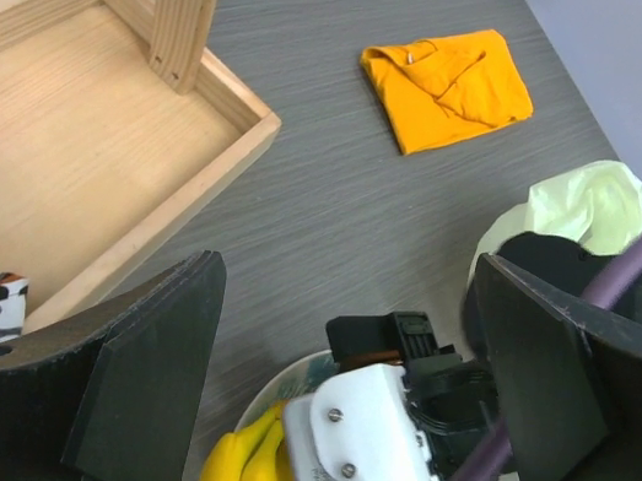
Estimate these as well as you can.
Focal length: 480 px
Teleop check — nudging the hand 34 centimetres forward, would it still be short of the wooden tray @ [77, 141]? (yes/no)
no

